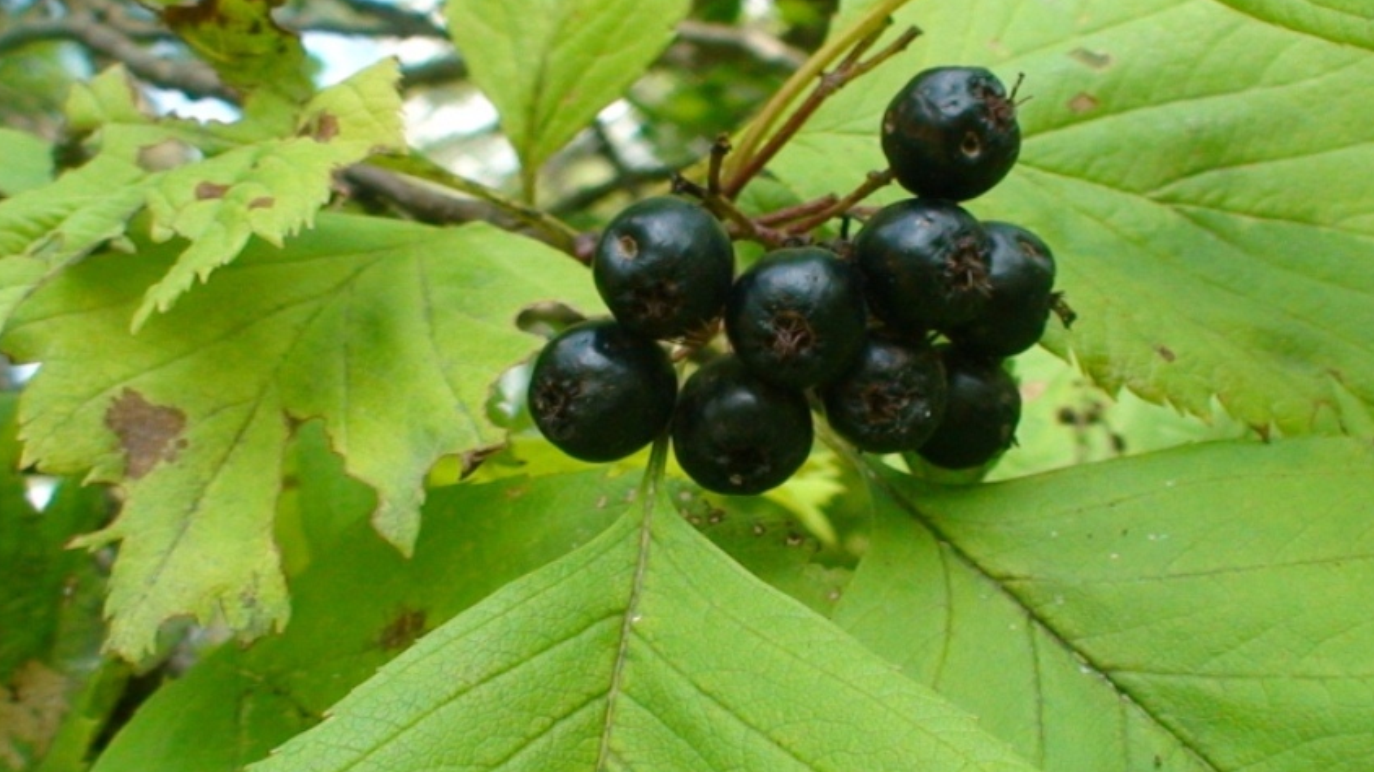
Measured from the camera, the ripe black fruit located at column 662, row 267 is 12.7cm away.
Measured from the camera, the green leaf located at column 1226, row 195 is 15.4cm away.
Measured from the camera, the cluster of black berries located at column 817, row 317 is 12.7cm away.
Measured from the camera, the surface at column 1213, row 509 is 13.6cm away.
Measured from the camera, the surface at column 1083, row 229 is 15.4cm away.
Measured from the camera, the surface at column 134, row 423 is 13.0cm away.
